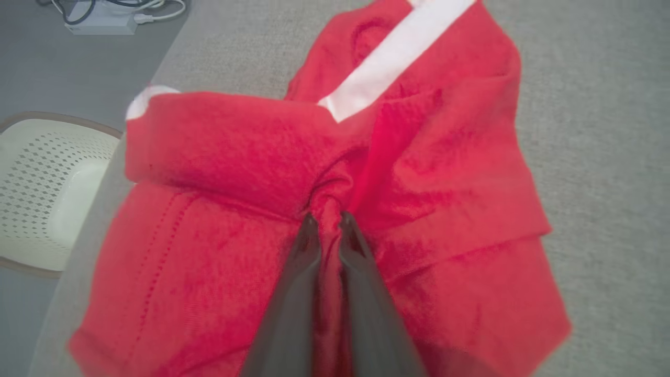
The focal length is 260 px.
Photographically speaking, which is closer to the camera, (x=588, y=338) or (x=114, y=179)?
(x=588, y=338)

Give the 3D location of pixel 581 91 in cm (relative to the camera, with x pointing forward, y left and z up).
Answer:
(14.3, -14.4, 6.3)

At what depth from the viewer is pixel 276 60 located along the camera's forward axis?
0.501ft

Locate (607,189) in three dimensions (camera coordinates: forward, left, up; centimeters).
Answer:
(12.4, -13.8, 0.5)

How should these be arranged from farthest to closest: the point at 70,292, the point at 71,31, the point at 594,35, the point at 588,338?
1. the point at 71,31
2. the point at 594,35
3. the point at 70,292
4. the point at 588,338

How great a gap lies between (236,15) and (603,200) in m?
0.240

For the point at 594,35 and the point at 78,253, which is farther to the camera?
the point at 594,35

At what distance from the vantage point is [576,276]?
0.113m

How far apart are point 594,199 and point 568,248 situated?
3.1cm

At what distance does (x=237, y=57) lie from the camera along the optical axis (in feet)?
0.512

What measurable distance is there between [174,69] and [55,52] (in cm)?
84.8

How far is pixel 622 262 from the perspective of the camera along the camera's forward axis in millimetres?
114

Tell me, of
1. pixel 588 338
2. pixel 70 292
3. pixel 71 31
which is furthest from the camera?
pixel 71 31

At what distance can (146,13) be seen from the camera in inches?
25.82

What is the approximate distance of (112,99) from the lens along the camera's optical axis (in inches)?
23.31

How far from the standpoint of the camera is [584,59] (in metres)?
0.152

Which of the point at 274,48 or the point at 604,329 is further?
the point at 274,48

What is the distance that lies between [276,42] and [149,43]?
0.720 metres

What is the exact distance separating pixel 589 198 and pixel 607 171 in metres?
0.021

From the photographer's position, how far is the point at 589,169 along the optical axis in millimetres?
127

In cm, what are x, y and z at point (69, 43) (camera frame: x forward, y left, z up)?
(63.2, 69.5, 41.1)

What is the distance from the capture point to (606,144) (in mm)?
132
